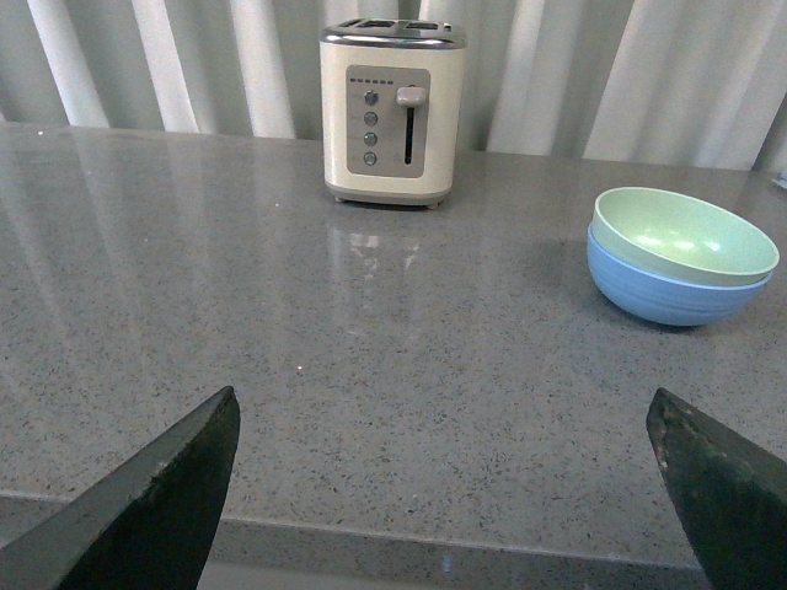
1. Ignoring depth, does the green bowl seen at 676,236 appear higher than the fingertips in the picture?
Yes.
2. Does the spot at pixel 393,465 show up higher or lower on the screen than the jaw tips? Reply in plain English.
In the camera image, the spot at pixel 393,465 appears lower than the jaw tips.
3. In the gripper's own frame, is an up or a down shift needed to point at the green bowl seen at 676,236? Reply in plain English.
In gripper coordinates, pointing straight at the green bowl seen at 676,236 requires the gripper to move down.
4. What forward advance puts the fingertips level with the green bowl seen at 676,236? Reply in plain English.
The gripper's remaining advance to be level with the green bowl seen at 676,236 is 0.331 m.
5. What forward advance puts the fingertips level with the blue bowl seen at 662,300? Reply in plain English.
The gripper's remaining advance to be level with the blue bowl seen at 662,300 is 0.234 m.
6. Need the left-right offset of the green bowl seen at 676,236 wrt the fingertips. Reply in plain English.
The left/right displacement of the green bowl seen at 676,236 relative to the tool tip is 0.247 m right.
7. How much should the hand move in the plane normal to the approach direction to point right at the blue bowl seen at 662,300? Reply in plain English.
The alignment correction needed for the blue bowl seen at 662,300 in the end effector's frame is 0.190 m right and 0.109 m down.
